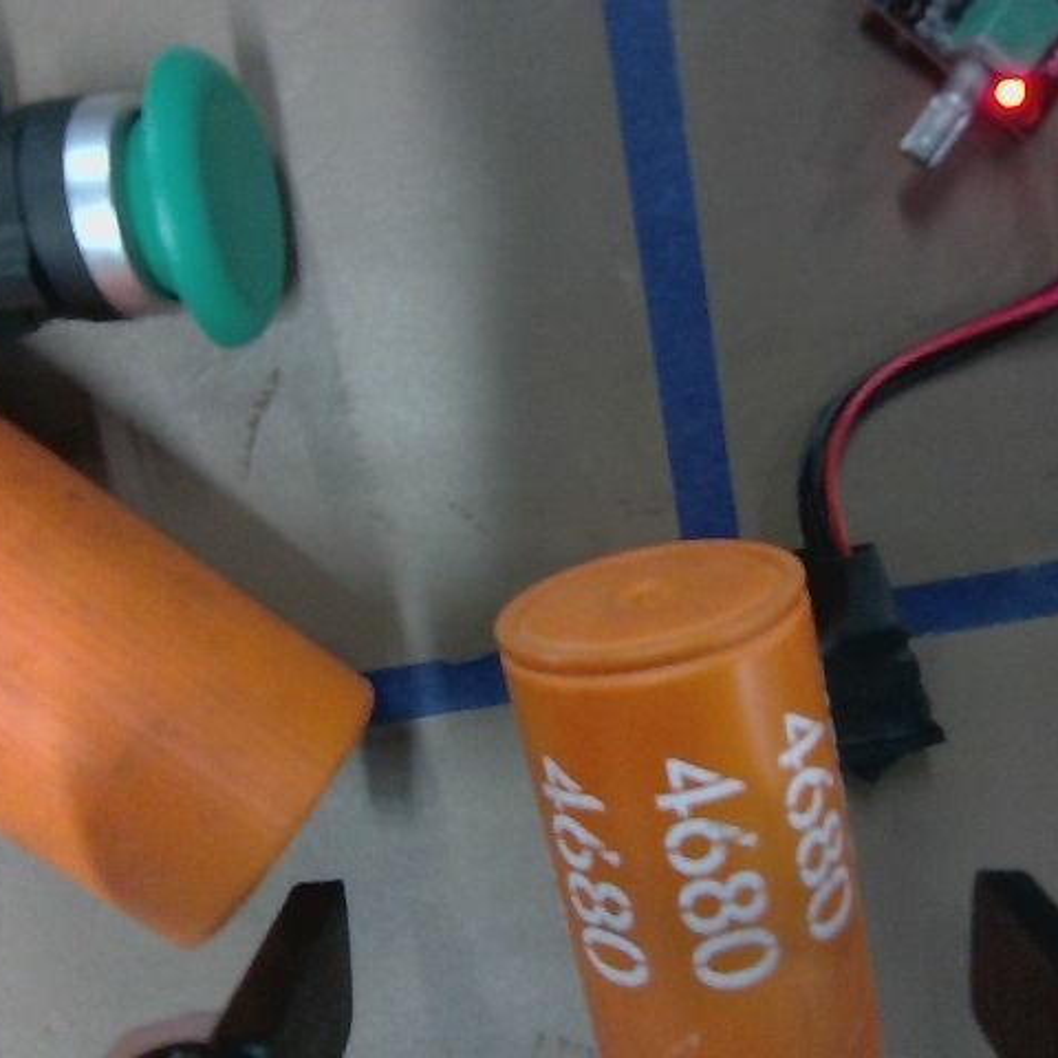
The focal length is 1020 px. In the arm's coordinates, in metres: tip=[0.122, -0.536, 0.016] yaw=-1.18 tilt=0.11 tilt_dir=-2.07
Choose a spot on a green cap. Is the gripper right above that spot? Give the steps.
Green cap: at (201, 208)
Spot straight below the gripper: (651, 899)
Offset right in the image ≈ -0.058 m
Offset up in the image ≈ 0.105 m
Image right, in the arm's axes = (cos(yaw), sin(yaw)) = (cos(-1.18), sin(-1.18)) = (0.381, -0.925)
Image up, in the arm's axes = (-sin(yaw), cos(yaw)) = (0.925, 0.381)
Move = offset right * image right + offset up * image up = -0.058 * (0.381, -0.925) + 0.105 * (0.925, 0.381) = (0.075, 0.094) m
Goal = tip + move = (0.122, -0.536) + (0.075, 0.094) = (0.197, -0.442) m
Distance to move = sqrt(0.075^2 + 0.094^2) = 0.120 m
Lined up (within 0.02 m)? 0.120 >= 0.02, so no
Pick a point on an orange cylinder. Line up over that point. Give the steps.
Orange cylinder: at (662, 666)
Spot straight below the gripper: (651, 899)
Offset right in the image ≈ -0.001 m
Offset up in the image ≈ 0.047 m
Image right, in the arm's axes = (cos(yaw), sin(yaw)) = (cos(-1.18), sin(-1.18)) = (0.381, -0.925)
Image up, in the arm's axes = (-sin(yaw), cos(yaw)) = (0.925, 0.381)
Move = offset right * image right + offset up * image up = -0.001 * (0.381, -0.925) + 0.047 * (0.925, 0.381) = (0.043, 0.019) m
Goal = tip + move = (0.122, -0.536) + (0.043, 0.019) = (0.165, -0.517) m
Distance to move = sqrt(0.043^2 + 0.019^2) = 0.047 m
Lined up before moving (within 0.02 m)? 0.047 >= 0.02, so no
